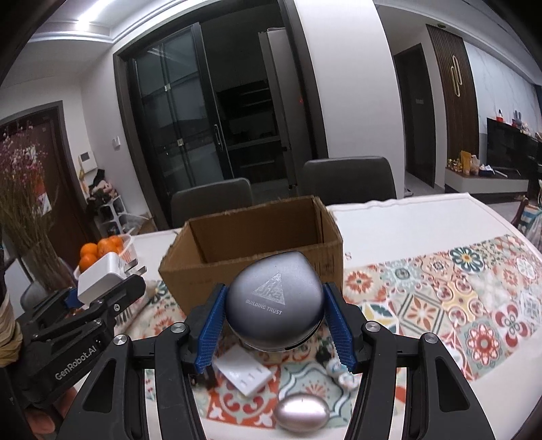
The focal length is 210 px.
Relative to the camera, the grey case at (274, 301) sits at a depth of 9 centimetres.
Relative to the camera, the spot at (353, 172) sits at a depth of 76 centimetres.
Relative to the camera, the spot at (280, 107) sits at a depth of 139 centimetres.
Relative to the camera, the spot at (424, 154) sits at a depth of 236 centimetres.
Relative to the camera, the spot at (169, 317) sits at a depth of 36 centimetres.
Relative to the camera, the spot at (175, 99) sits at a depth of 126 centimetres.
